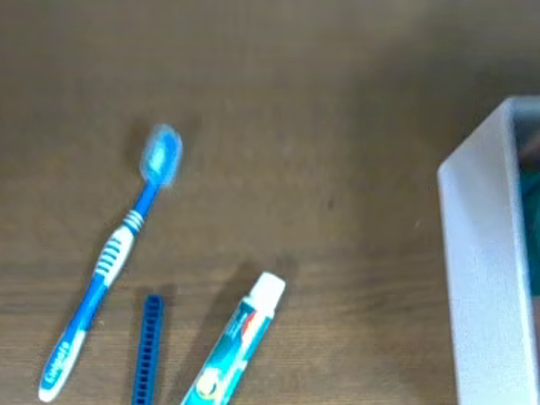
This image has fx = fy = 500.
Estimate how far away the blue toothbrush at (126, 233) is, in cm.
31.2
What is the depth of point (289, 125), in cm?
34.7
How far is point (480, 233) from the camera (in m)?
0.290
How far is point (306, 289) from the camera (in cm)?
32.7
